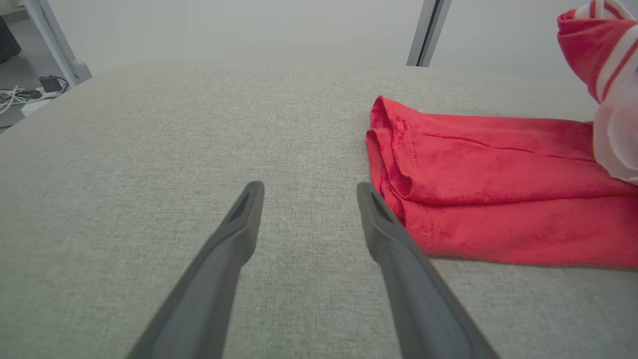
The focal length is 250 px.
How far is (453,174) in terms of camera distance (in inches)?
6.36

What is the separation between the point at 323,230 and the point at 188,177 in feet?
0.357

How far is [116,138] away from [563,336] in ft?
1.126

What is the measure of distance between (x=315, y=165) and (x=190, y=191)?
9.2 cm

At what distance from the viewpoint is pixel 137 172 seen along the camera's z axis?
0.185m

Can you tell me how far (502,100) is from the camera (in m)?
0.289

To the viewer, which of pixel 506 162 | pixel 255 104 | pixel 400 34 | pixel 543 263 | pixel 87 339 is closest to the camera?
pixel 87 339

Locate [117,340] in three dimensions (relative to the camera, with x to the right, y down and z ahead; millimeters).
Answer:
(-97, 82, 112)

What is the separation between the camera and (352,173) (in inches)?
7.43

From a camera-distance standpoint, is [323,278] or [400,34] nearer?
[323,278]

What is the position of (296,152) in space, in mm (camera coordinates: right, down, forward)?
(-18, -15, 203)

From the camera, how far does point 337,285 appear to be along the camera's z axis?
0.430 feet

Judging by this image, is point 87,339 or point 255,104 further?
point 255,104

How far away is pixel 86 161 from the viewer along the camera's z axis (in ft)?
0.633

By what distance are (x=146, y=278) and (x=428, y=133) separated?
0.677 ft

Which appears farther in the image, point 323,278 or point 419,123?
point 419,123

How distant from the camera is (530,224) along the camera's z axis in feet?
0.480

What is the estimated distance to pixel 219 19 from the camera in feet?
2.064

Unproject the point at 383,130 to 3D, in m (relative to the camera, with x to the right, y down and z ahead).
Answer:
(0.050, -0.032, 0.190)

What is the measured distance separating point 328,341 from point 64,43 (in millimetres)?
1072

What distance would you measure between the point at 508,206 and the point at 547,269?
4.2 centimetres

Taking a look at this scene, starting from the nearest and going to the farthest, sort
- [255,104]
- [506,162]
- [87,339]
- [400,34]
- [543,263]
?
1. [87,339]
2. [543,263]
3. [506,162]
4. [255,104]
5. [400,34]

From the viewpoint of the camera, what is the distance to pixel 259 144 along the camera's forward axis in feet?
0.689
